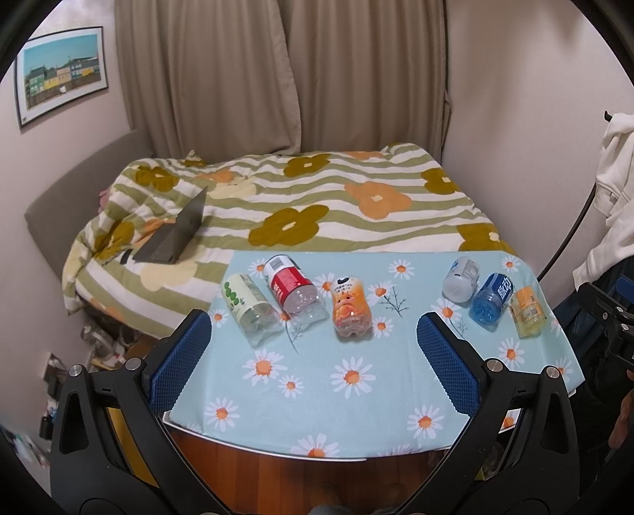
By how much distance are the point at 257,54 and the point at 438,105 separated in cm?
114.1

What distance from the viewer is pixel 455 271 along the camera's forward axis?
0.384 metres

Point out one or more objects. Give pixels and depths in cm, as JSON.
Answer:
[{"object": "orange cup", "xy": [351, 307], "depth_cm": 34.3}, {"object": "flowered striped duvet", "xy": [317, 198], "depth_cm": 98.2}, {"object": "blue daisy cloth", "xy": [357, 396], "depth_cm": 28.8}, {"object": "green-label cup", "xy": [248, 307], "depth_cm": 34.8}, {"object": "half-open laptop", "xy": [174, 238], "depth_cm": 72.9}, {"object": "red-label cup", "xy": [293, 287], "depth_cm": 37.5}]

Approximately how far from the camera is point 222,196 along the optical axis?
1.074 meters

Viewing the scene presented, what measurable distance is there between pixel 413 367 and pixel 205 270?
68.5 centimetres

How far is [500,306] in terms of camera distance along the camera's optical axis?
311mm

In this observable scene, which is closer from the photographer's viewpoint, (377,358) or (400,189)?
(377,358)

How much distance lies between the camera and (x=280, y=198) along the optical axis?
107.5 centimetres

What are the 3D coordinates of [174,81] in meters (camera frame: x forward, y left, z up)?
(1.152, 0.927, 1.065)

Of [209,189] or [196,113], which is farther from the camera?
[196,113]

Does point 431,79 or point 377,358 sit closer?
point 377,358

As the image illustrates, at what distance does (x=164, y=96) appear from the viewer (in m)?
1.180

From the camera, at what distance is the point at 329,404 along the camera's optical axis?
28.2cm

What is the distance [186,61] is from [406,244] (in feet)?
5.426

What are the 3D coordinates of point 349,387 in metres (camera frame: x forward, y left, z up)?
(0.300, -0.049, -0.206)

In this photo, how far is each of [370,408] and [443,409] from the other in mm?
109

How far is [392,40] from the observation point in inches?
41.50

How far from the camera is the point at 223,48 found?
1040 millimetres
